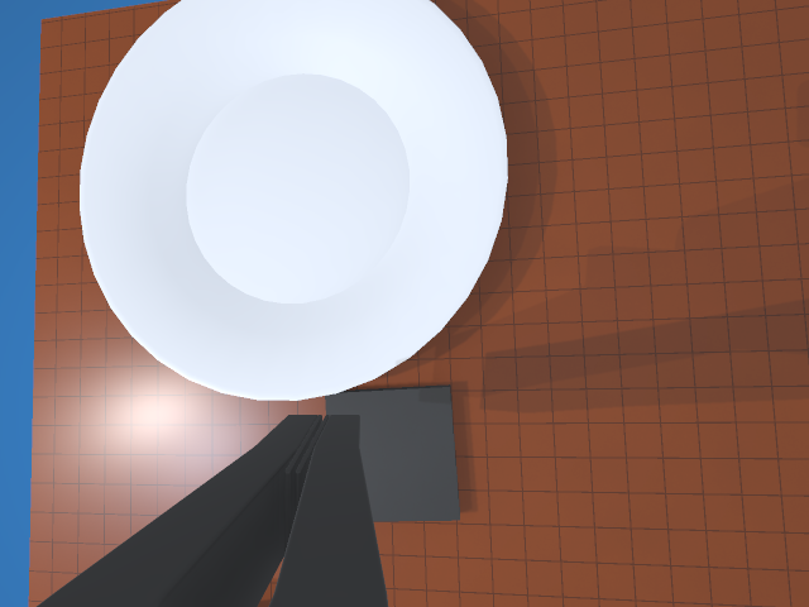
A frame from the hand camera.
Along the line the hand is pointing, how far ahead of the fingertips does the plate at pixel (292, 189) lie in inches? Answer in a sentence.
Measured along the approach axis, the fingertips are short of the plate at pixel (292, 189) by 3 in.
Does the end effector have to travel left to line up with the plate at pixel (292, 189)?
yes
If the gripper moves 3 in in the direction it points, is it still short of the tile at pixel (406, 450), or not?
no
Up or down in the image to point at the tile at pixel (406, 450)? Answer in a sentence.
To point right at the tile at pixel (406, 450), the image-frame shift for the gripper is down.
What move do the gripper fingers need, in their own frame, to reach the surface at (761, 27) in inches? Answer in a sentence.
Seen from the gripper's frame, the fingertips reach the surface at (761, 27) by moving 7 in to the right, 6 in up and 2 in forward.
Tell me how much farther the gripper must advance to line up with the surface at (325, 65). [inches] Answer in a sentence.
Only counting the approach direction, the surface at (325, 65) is forward of the fingertip plane by 3 in.
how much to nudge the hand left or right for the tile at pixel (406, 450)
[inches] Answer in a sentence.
The sideways correction needed to align the end effector with the tile at pixel (406, 450) is 1 in to the right.
